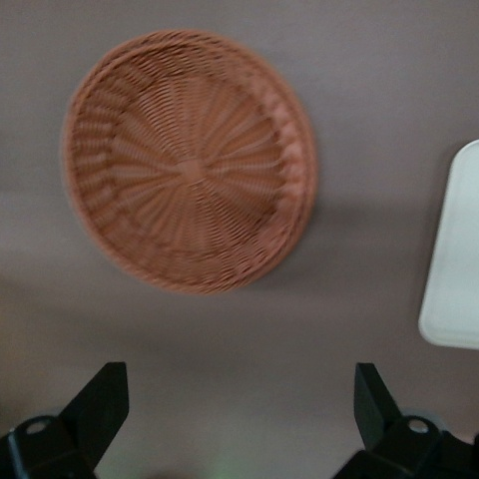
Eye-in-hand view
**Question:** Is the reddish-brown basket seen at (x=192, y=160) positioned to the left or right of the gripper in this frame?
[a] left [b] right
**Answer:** a

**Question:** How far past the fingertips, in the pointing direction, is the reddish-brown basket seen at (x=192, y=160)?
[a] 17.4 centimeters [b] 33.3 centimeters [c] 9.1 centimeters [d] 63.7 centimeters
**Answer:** b

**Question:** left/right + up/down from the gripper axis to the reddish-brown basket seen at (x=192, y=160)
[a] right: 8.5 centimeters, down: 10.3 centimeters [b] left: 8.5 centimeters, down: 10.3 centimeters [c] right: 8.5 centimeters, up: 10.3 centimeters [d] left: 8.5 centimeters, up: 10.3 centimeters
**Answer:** d

